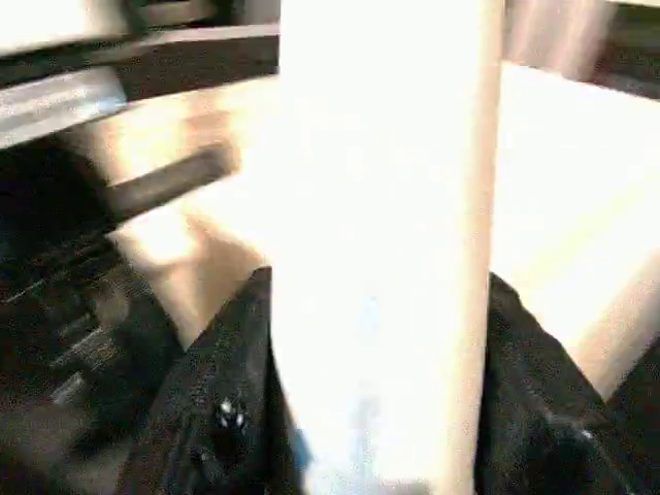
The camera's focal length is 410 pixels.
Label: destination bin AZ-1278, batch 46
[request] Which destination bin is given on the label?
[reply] Bin AZ-1278
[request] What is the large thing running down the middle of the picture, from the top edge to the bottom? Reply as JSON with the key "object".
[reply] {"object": "a smooth, overexposed white cylinder or post-like object"}
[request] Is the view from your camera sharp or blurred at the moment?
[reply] The view is blurred, especially in the background.
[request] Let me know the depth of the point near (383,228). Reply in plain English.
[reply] Somewhere near 65 mm.
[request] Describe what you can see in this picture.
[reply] A bright white, post-like object stands between dark gripper parts at the bottom, with a blurry, brightly lit pale surface and dark objects on the left behind it.
